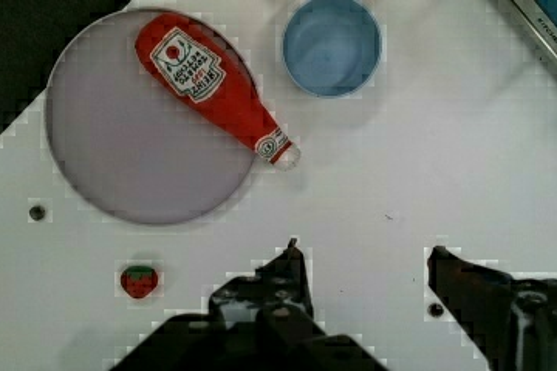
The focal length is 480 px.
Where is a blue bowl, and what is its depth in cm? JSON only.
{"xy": [333, 47], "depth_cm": 53.4}
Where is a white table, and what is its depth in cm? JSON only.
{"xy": [406, 169], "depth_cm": 55.0}
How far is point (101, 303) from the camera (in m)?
0.543
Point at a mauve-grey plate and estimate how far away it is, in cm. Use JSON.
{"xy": [119, 155], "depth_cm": 53.5}
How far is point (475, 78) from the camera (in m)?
0.553
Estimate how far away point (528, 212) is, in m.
0.546
